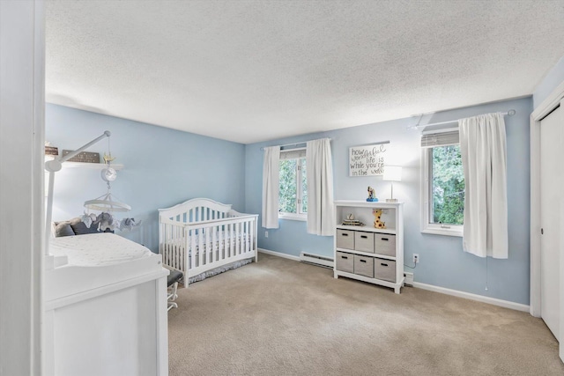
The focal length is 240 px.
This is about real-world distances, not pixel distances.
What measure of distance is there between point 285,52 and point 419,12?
0.84 m

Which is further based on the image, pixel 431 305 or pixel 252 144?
pixel 252 144

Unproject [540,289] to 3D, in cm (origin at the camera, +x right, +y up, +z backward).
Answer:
(256, -100, -238)

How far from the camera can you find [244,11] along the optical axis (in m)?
1.35

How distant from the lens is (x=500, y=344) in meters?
1.99

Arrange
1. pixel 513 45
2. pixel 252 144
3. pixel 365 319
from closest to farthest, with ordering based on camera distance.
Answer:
1. pixel 513 45
2. pixel 365 319
3. pixel 252 144

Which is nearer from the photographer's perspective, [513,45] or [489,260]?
[513,45]

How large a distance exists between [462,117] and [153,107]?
368 cm

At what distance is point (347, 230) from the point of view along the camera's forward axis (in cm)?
342

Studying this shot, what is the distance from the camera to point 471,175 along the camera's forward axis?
108 inches

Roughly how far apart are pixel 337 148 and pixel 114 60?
119 inches

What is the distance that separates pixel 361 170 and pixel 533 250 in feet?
6.59

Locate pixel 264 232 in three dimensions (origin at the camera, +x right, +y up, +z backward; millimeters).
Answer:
(-343, -897, -4809)

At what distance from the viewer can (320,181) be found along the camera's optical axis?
3.93 metres

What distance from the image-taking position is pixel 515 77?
2098 millimetres

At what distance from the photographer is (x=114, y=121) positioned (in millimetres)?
3246

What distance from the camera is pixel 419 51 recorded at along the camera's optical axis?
1.72 meters

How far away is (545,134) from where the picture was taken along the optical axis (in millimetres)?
2268

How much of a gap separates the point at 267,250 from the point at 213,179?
1.74 meters

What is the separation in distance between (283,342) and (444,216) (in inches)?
98.6

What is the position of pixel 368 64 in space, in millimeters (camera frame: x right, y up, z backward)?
(684, 972, -1898)

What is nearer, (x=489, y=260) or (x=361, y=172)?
(x=489, y=260)

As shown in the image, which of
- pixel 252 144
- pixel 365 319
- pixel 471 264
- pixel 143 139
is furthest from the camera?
pixel 252 144
